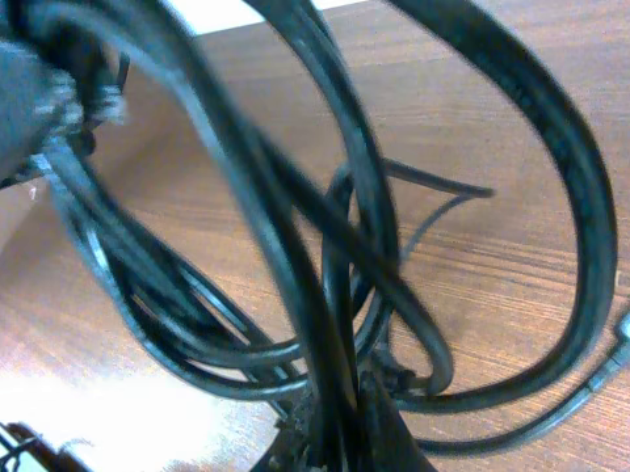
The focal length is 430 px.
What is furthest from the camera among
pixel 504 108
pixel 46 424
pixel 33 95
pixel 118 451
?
pixel 46 424

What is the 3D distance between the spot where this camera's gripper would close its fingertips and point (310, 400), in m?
0.021

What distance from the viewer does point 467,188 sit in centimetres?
40.9

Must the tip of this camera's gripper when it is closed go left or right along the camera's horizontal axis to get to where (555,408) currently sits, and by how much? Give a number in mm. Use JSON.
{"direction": "right", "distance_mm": 160}

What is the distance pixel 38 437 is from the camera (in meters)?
0.557

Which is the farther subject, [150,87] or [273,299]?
[150,87]

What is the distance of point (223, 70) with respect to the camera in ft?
2.562

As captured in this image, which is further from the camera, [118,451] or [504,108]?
[118,451]

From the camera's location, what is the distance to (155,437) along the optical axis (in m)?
0.461

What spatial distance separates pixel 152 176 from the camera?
72.5 centimetres

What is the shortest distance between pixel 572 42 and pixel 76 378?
71.2 centimetres

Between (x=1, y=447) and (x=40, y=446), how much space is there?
0.045 m

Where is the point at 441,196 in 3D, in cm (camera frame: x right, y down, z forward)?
(12.8, -4.0, 41.9)

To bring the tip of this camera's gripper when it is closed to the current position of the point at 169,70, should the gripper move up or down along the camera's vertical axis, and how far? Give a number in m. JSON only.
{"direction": "up", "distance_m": 0.060}

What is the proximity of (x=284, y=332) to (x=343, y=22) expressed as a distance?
48.9 cm

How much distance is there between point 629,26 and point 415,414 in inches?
16.94

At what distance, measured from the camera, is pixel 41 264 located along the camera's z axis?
76.8cm

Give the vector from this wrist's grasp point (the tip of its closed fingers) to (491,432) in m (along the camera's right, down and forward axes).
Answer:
(0.122, 0.110, 0.208)

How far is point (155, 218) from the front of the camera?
66.0cm

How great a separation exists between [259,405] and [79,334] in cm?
33.9

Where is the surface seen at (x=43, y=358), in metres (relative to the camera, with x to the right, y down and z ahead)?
(-0.381, 0.174, 0.632)

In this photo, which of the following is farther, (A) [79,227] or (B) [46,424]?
(B) [46,424]

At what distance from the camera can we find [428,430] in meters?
0.325

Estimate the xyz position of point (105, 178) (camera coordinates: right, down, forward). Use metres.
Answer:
(-0.377, -0.104, 0.804)

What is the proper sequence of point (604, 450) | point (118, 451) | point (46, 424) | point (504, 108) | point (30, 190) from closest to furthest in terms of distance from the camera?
point (604, 450), point (504, 108), point (118, 451), point (46, 424), point (30, 190)

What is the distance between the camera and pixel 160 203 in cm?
67.0
